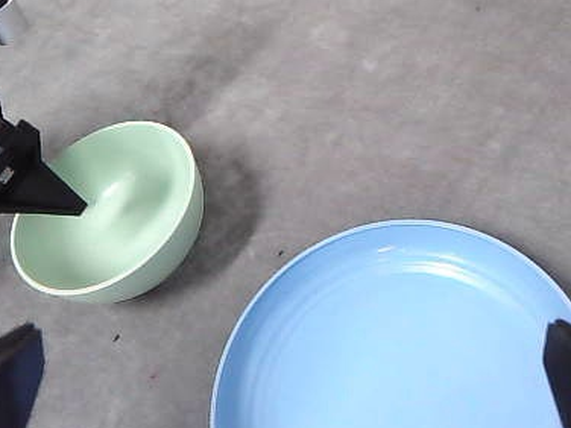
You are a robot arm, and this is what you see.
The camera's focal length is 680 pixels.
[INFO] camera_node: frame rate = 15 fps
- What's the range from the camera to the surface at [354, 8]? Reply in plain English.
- 55.3 cm from the camera.
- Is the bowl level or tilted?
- Tilted to one side
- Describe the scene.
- A pale green bowl sits tilted on a mottled grey surface, with a black pointed gripper part reaching into it from the left. A round, light blue plate lies at the lower right. Dark gripper tips show at the lower left and right edges.
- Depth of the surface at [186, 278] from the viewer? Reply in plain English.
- Roughly 46.3 cm from the viewpoint.
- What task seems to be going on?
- Moving or tipping a bowl
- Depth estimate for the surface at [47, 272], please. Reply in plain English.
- Roughly 46.5 cm.
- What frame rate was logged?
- The logged frame rate was 15 fps.
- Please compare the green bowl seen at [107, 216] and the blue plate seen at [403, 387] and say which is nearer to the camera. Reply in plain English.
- The blue plate sits closer.
